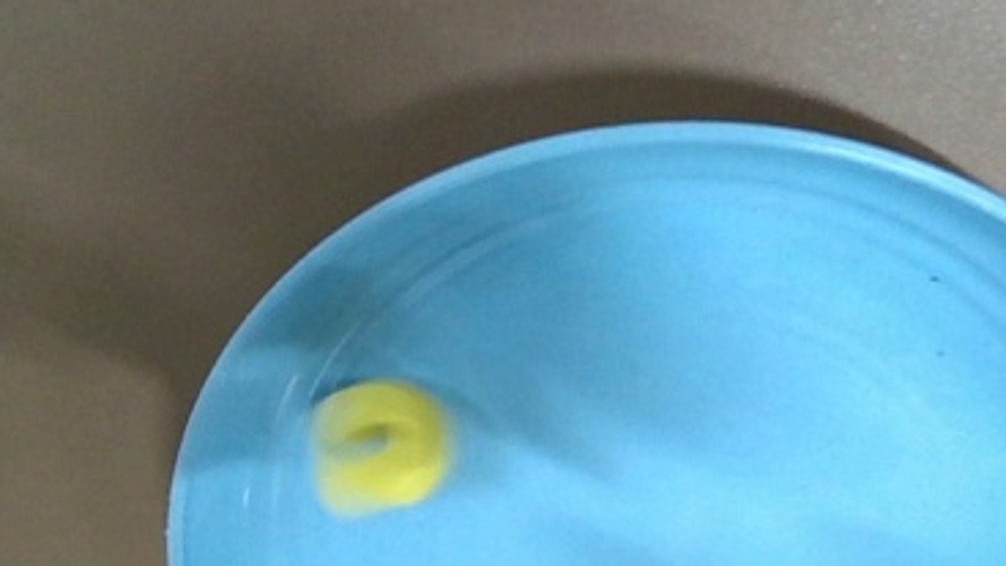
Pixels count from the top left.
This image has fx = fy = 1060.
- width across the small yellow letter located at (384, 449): 26 millimetres
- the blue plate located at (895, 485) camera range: 201 millimetres
